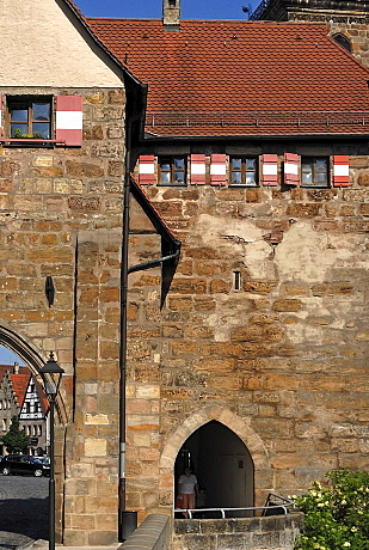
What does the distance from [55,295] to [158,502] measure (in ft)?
16.9

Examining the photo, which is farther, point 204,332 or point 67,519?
point 204,332

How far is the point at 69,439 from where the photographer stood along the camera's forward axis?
68.7ft

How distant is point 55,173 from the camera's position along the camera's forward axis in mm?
21428

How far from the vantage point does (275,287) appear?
2615 centimetres

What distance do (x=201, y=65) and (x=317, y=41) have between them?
2.96 m

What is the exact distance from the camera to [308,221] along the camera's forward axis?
26273mm

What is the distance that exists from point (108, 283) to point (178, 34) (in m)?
10.6

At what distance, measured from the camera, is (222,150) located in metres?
26.7

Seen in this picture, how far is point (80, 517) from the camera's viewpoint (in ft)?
68.4

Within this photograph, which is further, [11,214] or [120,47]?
[120,47]

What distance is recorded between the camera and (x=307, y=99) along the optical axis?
27078mm

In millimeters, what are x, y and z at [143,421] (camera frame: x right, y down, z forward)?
(-777, 2764, 23827)

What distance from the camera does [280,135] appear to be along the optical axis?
26501 mm

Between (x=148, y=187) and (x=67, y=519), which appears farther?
(x=148, y=187)

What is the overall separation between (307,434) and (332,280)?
3204mm

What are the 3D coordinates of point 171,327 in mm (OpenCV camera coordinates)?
(-278, 1075, 26062)

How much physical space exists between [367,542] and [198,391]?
571 cm

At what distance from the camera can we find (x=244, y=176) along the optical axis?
87.2 ft

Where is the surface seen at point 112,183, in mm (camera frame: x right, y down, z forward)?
(-1238, -1580, 21454)

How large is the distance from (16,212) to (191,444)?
1477 centimetres
